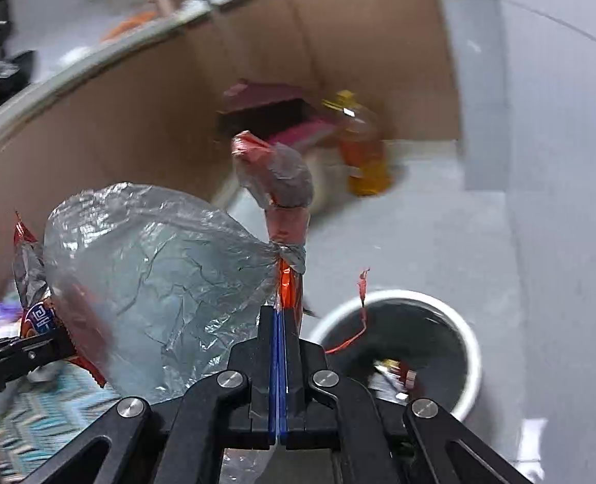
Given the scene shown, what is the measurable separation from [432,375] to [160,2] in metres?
1.726

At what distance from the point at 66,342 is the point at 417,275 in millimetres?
779

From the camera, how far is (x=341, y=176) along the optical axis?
3.929 feet

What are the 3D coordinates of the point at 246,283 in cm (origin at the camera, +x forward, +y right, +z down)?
(13.6, -2.2, 1.8)

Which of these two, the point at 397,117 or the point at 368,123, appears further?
the point at 397,117

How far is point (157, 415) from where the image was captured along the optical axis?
0.067 meters

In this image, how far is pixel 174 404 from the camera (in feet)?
0.235

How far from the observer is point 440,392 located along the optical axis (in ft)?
1.431

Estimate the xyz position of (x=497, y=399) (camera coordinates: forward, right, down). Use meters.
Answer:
(0.490, 0.408, 0.319)

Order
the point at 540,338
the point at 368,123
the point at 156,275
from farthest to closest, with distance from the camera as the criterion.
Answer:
the point at 368,123 > the point at 540,338 > the point at 156,275

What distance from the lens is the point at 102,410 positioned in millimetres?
217

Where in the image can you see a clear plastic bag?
(161, 280)

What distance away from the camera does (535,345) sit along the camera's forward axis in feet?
1.571

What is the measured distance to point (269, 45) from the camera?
0.948 metres

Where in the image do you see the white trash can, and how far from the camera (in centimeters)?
[402,347], 52.1 centimeters

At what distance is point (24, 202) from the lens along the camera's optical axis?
554mm

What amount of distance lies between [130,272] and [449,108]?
1.099 m

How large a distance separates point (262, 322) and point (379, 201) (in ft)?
3.186

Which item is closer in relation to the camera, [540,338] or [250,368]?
[250,368]
